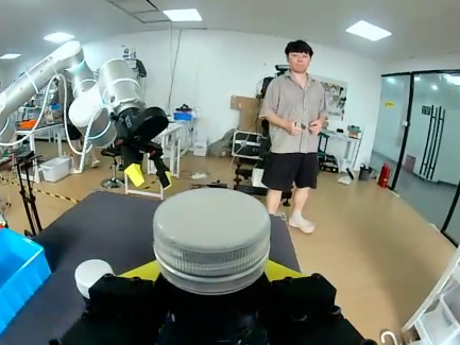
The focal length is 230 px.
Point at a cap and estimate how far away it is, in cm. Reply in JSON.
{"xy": [211, 233], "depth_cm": 7.6}
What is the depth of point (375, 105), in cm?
390.2
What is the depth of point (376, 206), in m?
2.632
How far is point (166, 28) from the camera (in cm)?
367.8
